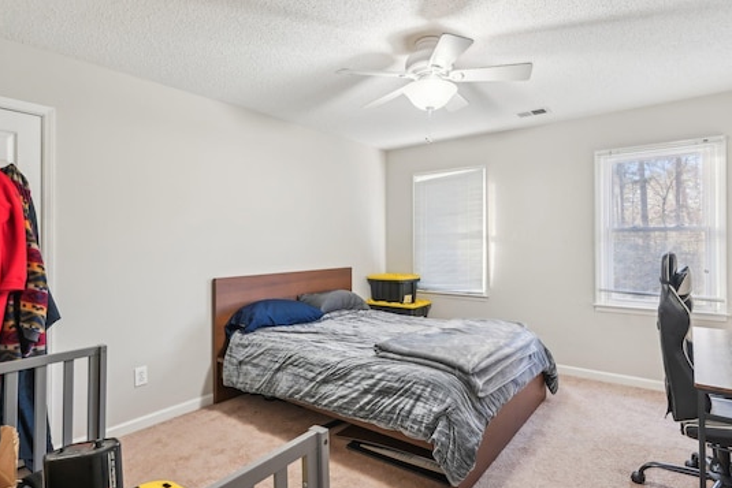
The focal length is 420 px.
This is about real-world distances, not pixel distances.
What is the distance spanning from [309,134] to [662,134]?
3193 millimetres

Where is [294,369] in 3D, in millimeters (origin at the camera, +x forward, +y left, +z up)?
(2809, 470, -839)

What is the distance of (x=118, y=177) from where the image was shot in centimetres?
291

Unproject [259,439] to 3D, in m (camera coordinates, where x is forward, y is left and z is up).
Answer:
(2.78, 0.70, -1.29)

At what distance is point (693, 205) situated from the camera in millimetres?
3277

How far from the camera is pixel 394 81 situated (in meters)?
2.97

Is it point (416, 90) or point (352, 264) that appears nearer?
point (416, 90)

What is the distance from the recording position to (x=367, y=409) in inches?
93.0

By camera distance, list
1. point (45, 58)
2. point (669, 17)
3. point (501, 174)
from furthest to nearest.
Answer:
point (501, 174) → point (45, 58) → point (669, 17)

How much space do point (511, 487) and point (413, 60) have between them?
7.86 feet

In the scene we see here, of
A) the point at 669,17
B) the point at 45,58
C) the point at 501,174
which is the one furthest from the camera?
the point at 501,174

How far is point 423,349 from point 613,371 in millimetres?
2251

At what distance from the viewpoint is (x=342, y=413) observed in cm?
249

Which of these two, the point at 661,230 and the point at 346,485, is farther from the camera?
the point at 661,230

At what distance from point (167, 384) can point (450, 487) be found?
2179 millimetres

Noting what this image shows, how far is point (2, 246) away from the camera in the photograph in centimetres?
228

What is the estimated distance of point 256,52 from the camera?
101 inches

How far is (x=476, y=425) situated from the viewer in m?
2.12

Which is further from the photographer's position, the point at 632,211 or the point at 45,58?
the point at 632,211

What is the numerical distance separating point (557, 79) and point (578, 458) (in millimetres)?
2506

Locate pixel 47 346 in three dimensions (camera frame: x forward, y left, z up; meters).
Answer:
(2.55, 1.89, -0.61)

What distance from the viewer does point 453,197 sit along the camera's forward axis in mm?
4667

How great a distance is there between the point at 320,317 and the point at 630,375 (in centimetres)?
276
